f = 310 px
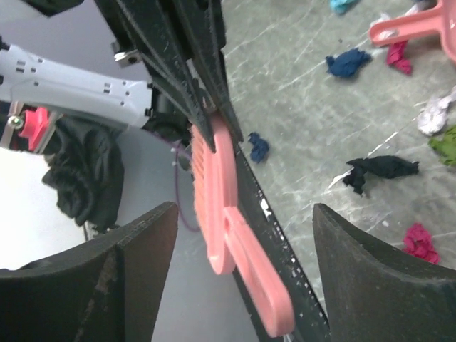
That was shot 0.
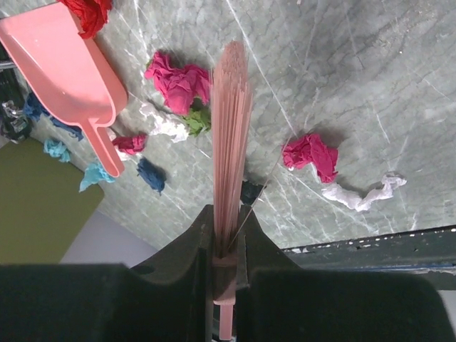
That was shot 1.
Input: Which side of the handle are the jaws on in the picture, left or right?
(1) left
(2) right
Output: 2
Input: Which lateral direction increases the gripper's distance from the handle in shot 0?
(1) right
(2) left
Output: 2
